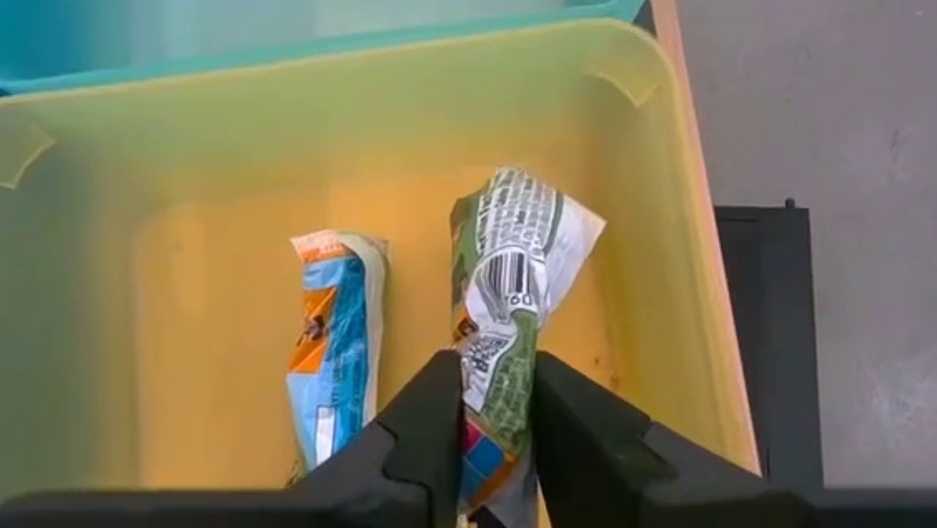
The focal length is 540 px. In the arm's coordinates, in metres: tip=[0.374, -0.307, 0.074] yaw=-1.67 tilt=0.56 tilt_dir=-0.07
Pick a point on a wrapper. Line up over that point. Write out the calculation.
Wrapper: at (493, 387)
Going straight down, the gripper lands at: (490, 383)
Gap right in the image ≈ -0.001 m
Gap up in the image ≈ -0.001 m
Image right, in the arm's axes = (cos(yaw), sin(yaw)) = (cos(-1.67), sin(-1.67)) = (-0.099, -0.995)
Image up, in the arm's axes = (-sin(yaw), cos(yaw)) = (0.995, -0.099)
Move = gap right × image right + gap up × image up = -0.001 × (-0.099, -0.995) + (-0.001) × (0.995, -0.099) = (-0.001, 0.001) m
Goal = tip + move = (0.374, -0.307) + (-0.001, 0.001) = (0.373, -0.306) m
Length of the move = √((-0.001)² + 0.001²) = 0.001 m
Lined up before moving (within 0.02 m)? 0.001 < 0.02, so yes
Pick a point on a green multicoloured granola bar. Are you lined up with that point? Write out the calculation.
Green multicoloured granola bar: at (505, 278)
Going straight down, the gripper lands at: (490, 383)
Gap right in the image ≈ 0.001 m
Gap up in the image ≈ 0.018 m
Image right, in the arm's axes = (cos(yaw), sin(yaw)) = (cos(-1.67), sin(-1.67)) = (-0.099, -0.995)
Image up, in the arm's axes = (-sin(yaw), cos(yaw)) = (0.995, -0.099)
Move = gap right × image right + gap up × image up = 0.001 × (-0.099, -0.995) + 0.018 × (0.995, -0.099) = (0.018, -0.003) m
Goal = tip + move = (0.374, -0.307) + (0.018, -0.003) = (0.392, -0.310) m
Length of the move = √(0.018² + (-0.003)²) = 0.018 m
Lined up (within 0.02 m)? 0.018 < 0.02, so yes
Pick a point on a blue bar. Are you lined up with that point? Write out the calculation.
Blue bar: at (332, 348)
Going straight down, the gripper lands at: (490, 383)
Gap right in the image ≈ -0.043 m
Gap up in the image ≈ 0.012 m
Image right, in the arm's axes = (cos(yaw), sin(yaw)) = (cos(-1.67), sin(-1.67)) = (-0.099, -0.995)
Image up, in the arm's axes = (-sin(yaw), cos(yaw)) = (0.995, -0.099)
Move = gap right × image right + gap up × image up = -0.043 × (-0.099, -0.995) + 0.012 × (0.995, -0.099) = (0.016, 0.042) m
Goal = tip + move = (0.374, -0.307) + (0.016, 0.042) = (0.390, -0.265) m
Length of the move = √(0.016² + 0.042²) = 0.045 m
Lined up (within 0.02 m)? 0.045 ≥ 0.02, so no
